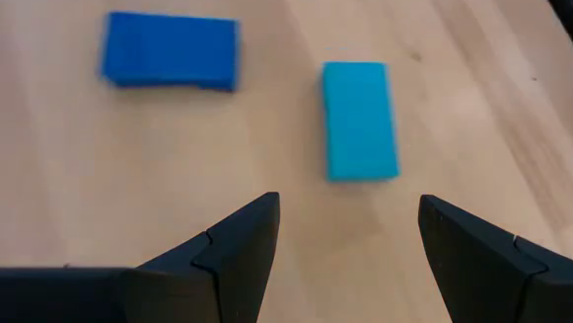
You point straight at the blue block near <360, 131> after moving 1.0 cm to the right and 1.0 cm up.
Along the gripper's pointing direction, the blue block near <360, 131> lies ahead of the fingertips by 5.6 cm.
